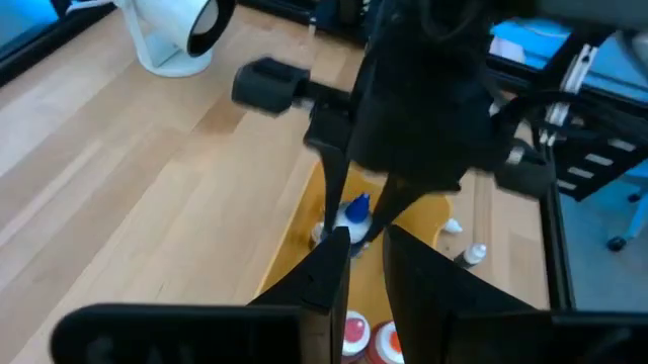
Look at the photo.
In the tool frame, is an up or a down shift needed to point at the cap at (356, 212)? down
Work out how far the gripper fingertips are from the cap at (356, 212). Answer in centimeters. 11.9 cm
